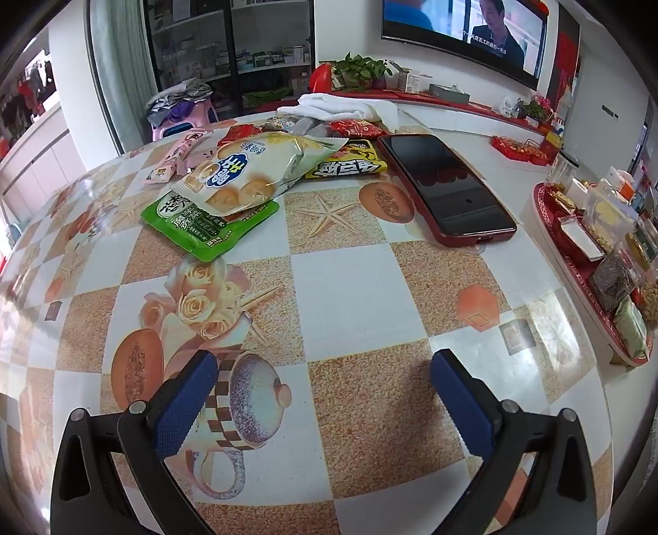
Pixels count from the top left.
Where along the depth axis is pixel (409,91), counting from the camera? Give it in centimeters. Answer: Somewhere near 135.3 cm.
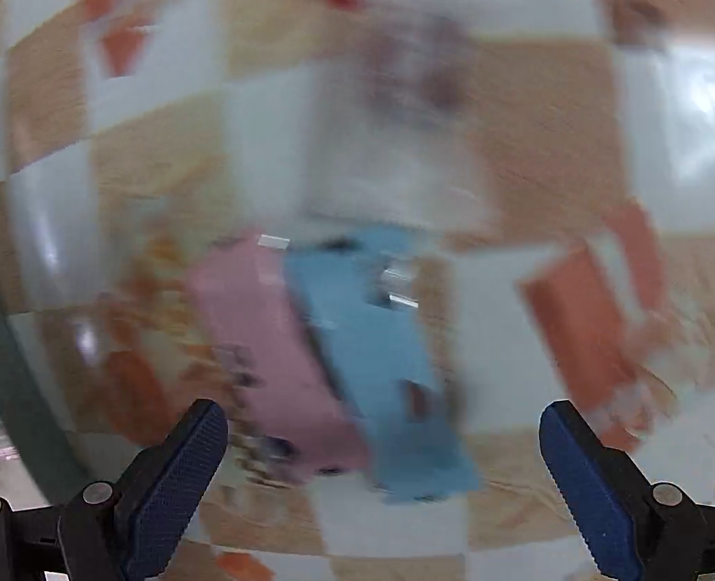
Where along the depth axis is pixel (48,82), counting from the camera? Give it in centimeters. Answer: Somewhere near 12.2 cm.
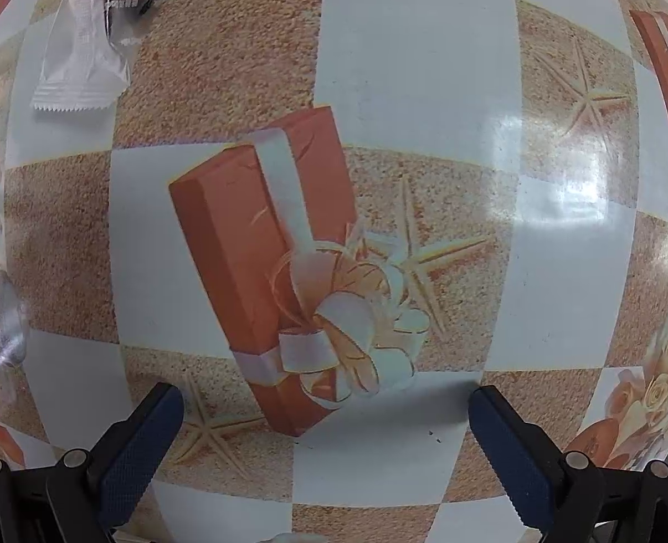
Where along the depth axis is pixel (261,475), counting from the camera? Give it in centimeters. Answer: Somewhere near 11.5 cm.
